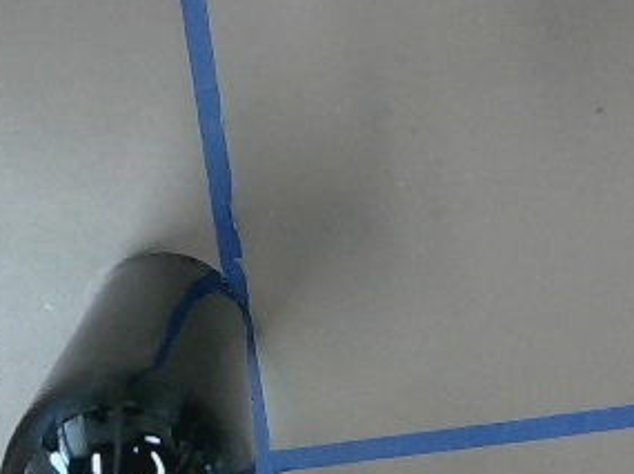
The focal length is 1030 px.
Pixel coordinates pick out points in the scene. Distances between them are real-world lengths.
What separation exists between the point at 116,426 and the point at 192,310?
0.10 metres

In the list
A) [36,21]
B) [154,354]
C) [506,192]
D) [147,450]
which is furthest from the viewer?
[506,192]

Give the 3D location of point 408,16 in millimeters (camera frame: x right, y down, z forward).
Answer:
(35, -86, 409)

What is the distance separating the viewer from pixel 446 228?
1.407 feet

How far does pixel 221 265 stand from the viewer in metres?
0.43

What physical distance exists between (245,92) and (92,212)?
8.0 cm

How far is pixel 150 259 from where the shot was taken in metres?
0.41

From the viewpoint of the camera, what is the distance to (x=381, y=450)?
0.45m

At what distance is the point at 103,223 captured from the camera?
16.47 inches

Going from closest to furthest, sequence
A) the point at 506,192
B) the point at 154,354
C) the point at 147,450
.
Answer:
the point at 147,450
the point at 154,354
the point at 506,192

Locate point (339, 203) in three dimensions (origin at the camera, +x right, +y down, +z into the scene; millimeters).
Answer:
(9, -14, 423)

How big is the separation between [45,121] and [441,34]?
16.1 centimetres

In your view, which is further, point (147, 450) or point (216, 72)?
point (216, 72)

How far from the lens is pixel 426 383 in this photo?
0.44 m

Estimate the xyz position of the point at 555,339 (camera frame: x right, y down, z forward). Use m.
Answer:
(0.097, 0.042, 0.442)

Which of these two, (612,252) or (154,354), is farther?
(612,252)

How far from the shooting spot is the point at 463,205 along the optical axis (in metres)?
0.43

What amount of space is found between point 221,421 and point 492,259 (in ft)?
0.59

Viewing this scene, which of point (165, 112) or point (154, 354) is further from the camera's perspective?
point (165, 112)

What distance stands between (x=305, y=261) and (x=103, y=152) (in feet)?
0.31

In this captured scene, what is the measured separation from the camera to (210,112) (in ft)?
1.35

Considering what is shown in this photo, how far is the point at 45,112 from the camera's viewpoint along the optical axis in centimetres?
40.7

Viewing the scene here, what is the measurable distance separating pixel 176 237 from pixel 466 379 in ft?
0.44
